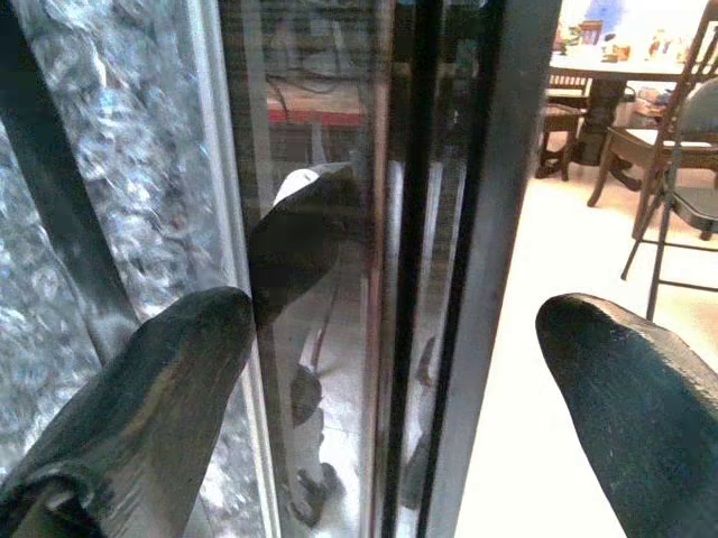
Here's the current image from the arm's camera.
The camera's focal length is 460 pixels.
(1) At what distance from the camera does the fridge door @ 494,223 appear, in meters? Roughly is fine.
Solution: 0.10 m.
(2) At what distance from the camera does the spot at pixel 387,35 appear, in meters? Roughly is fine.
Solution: 0.08 m.
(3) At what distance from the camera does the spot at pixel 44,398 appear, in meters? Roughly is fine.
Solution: 0.13 m.
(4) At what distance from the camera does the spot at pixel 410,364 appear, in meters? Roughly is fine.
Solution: 0.12 m.
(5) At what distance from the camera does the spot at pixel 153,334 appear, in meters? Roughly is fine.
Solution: 0.07 m.
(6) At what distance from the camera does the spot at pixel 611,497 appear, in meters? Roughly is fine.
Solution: 0.07 m.
